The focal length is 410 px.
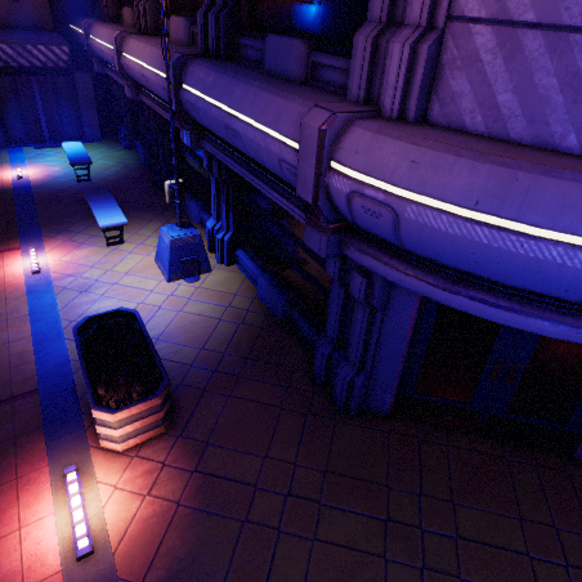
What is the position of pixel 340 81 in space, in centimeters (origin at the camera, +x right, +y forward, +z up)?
(68, 528, 286)

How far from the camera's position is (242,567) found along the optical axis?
519cm

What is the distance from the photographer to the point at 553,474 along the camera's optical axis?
20.5 feet

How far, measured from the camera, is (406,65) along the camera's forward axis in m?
3.86

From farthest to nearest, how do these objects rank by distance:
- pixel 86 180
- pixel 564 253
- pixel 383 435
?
pixel 86 180
pixel 383 435
pixel 564 253

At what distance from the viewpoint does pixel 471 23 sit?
3533mm

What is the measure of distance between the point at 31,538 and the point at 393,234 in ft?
17.9

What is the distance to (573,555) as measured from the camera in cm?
539

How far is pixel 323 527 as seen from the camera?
5.57 metres

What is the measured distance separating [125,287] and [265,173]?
4661mm

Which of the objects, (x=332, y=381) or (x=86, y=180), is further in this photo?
(x=86, y=180)

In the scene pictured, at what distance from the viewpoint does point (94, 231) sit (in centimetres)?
1133

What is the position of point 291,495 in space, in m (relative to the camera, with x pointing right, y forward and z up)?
(0.04, 5.88, -2.68)

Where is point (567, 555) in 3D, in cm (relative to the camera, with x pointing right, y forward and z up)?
(348, 539, -327)

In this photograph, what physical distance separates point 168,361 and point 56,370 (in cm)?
179

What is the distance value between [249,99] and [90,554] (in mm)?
5918

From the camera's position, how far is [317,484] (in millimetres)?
5996

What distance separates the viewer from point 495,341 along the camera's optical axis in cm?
573

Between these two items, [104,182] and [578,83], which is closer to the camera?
[578,83]

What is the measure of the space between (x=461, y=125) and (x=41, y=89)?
17396 millimetres

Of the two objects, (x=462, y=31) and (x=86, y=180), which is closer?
(x=462, y=31)

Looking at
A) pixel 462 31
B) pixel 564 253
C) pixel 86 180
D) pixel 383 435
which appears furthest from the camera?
pixel 86 180

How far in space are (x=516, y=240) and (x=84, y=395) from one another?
6670mm
